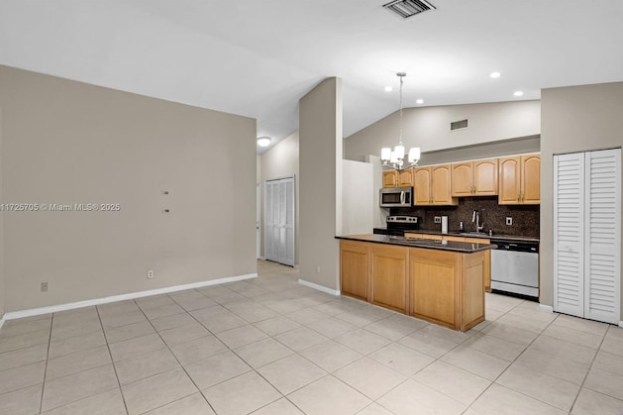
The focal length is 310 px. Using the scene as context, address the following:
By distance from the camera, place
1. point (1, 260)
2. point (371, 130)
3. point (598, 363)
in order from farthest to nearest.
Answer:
1. point (371, 130)
2. point (1, 260)
3. point (598, 363)

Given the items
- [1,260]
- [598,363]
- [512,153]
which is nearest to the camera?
[598,363]

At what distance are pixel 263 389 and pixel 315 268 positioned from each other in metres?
3.14

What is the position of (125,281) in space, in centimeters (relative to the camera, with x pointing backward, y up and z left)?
(-475, -113, 283)

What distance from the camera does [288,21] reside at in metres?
3.45

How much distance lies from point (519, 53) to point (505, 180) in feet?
7.23

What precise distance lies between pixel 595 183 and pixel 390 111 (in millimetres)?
3787

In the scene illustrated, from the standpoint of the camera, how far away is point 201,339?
3332 mm

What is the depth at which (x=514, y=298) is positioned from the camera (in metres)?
4.86

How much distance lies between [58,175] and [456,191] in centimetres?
628

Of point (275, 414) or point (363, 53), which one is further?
point (363, 53)

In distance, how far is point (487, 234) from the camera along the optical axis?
218 inches

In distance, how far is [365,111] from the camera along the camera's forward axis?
21.3ft

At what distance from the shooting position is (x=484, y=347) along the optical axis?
10.3 feet

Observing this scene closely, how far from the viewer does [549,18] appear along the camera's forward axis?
282 cm

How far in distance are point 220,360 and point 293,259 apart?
441cm

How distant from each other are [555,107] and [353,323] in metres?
3.84

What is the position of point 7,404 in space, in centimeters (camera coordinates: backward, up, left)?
(-223, -141, 218)

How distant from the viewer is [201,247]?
5.53 meters

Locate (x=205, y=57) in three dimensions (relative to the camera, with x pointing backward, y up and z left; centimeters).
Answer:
(-429, 205, 145)

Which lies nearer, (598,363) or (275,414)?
(275,414)

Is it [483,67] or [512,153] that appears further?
[512,153]

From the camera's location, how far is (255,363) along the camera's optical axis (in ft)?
9.20
